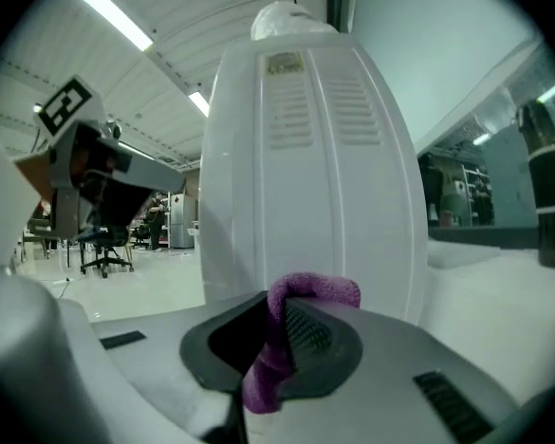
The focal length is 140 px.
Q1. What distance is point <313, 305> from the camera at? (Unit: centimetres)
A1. 8.0

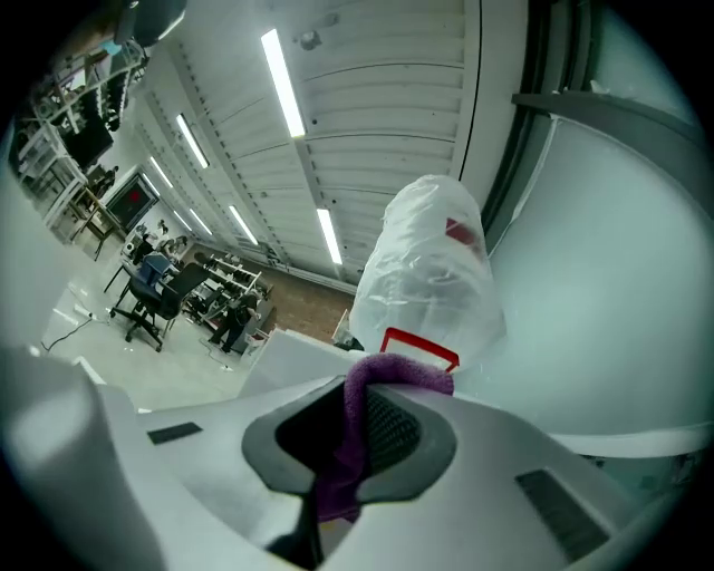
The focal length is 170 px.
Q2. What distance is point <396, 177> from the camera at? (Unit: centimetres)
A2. 173.8

